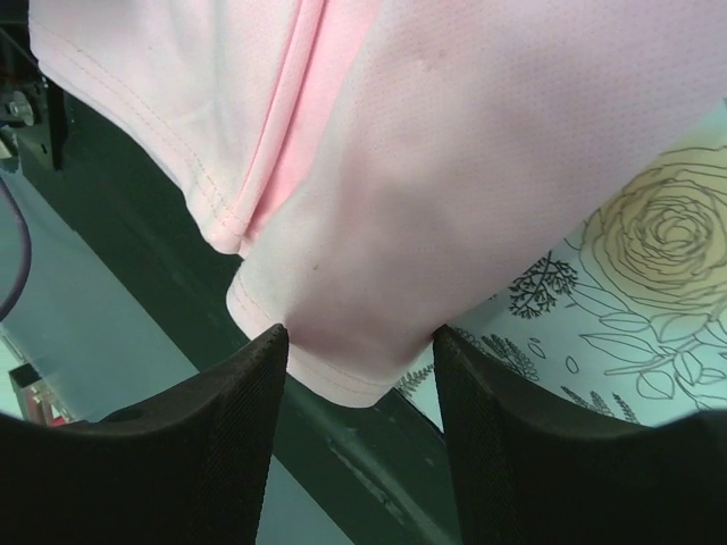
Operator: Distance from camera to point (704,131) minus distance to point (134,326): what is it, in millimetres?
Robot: -220 mm
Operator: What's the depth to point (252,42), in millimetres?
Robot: 134 mm
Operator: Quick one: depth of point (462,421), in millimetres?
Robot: 103 mm
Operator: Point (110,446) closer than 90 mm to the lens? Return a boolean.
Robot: true
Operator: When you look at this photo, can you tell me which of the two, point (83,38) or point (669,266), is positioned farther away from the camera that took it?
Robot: point (83,38)
